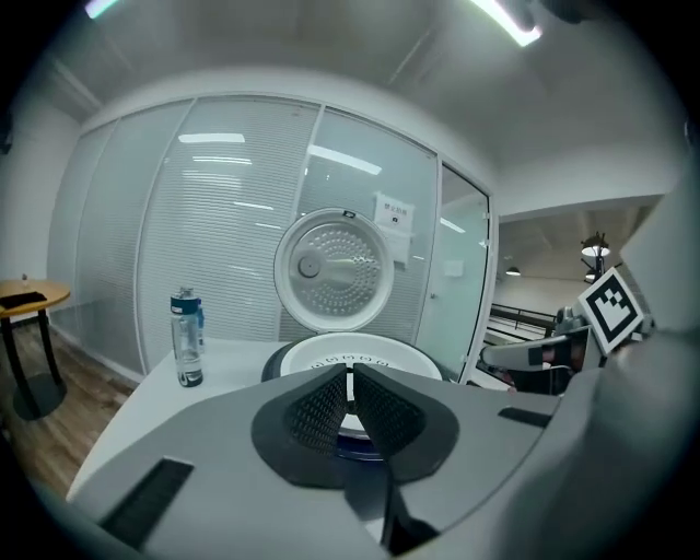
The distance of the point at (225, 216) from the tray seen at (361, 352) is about 106.2 centimetres.
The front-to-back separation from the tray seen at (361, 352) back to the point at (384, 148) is 76.8 centimetres.
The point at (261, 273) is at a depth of 92.2 centimetres.
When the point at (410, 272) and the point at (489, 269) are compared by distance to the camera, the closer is the point at (410, 272).
